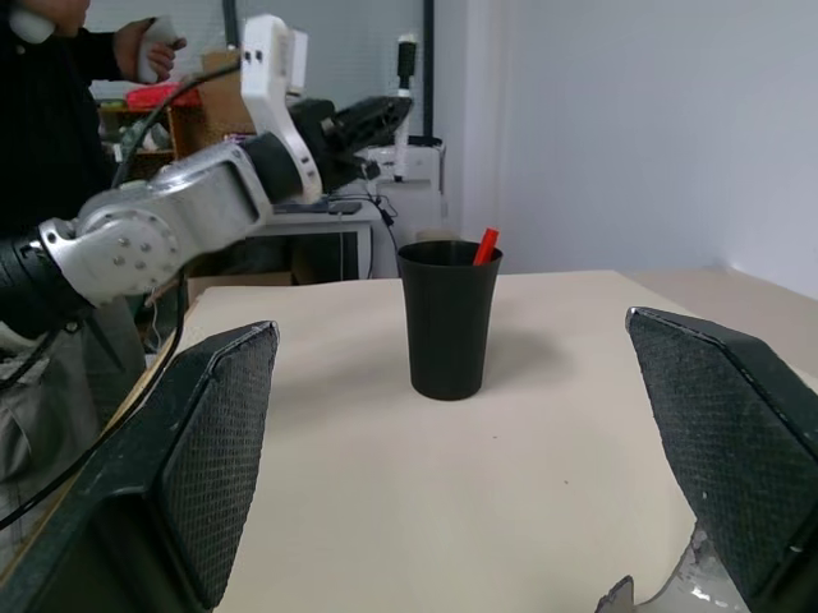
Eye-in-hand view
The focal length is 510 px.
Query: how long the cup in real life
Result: Approximately 13.1 centimetres.
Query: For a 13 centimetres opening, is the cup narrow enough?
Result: Yes.
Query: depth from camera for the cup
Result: Approximately 37.4 centimetres.
